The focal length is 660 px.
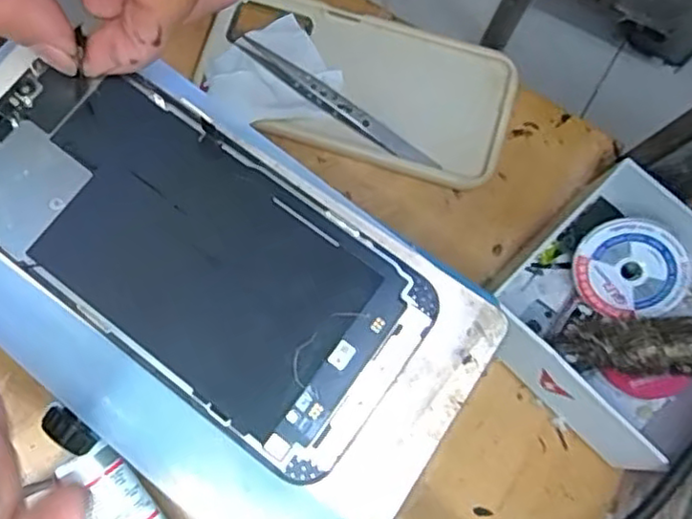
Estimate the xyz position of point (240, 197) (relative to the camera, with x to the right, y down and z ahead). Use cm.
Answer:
(-3.5, -2.0, 21.2)

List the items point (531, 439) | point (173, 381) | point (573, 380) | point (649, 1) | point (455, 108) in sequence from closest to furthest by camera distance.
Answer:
point (173, 381), point (573, 380), point (531, 439), point (455, 108), point (649, 1)

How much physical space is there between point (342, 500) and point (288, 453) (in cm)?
2.0

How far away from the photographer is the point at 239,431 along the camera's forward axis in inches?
7.62

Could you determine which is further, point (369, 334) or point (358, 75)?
point (358, 75)

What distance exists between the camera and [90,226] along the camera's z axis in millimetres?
201

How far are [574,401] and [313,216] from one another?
175 millimetres

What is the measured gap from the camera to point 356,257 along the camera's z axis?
0.214 m

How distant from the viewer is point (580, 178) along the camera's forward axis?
386 mm

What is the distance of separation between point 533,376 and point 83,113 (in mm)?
238

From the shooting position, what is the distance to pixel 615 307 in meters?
0.345

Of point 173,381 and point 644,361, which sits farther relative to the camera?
point 644,361

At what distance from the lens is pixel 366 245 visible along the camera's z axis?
0.215 m

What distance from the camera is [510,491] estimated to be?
0.340 m

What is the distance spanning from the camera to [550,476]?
343 millimetres

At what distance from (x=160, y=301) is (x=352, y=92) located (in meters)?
0.216

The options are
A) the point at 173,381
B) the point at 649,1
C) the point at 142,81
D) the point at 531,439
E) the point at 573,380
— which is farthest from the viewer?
the point at 649,1

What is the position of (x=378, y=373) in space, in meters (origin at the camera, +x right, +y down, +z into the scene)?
(0.008, 0.035, 0.205)

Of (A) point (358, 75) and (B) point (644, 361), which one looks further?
(A) point (358, 75)

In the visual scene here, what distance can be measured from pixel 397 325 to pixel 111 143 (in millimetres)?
110

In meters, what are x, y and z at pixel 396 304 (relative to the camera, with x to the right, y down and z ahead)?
(0.014, 0.014, 0.211)

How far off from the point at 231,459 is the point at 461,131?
245 millimetres

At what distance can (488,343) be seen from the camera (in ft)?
0.709
